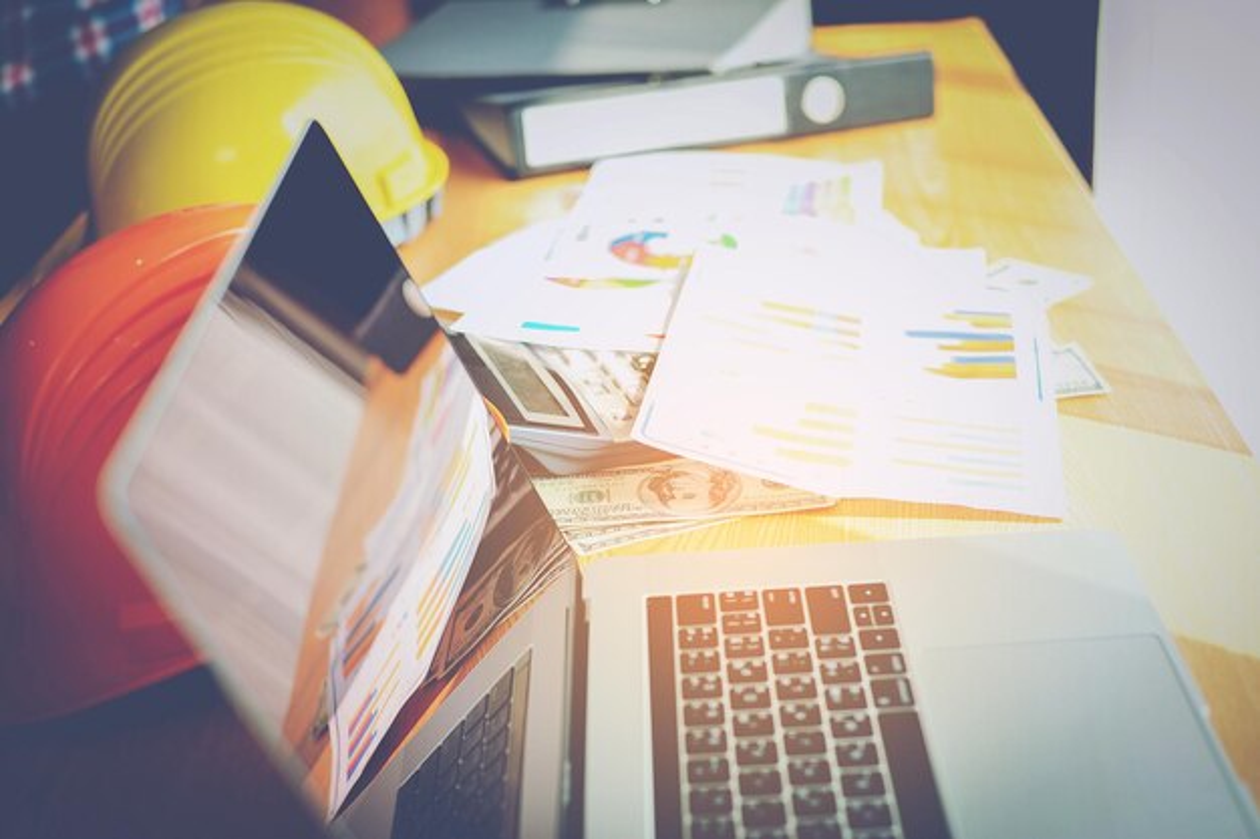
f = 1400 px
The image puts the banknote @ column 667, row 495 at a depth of six hundred fifty-five millimetres.
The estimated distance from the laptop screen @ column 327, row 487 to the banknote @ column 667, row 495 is two hundred eight millimetres.
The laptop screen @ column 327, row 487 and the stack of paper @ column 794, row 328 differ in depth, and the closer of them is the laptop screen.
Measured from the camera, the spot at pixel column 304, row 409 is four hundred ninety-one millimetres away.
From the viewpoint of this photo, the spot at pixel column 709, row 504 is six hundred fifty millimetres away.
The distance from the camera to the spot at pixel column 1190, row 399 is six hundred sixty-nine millimetres.
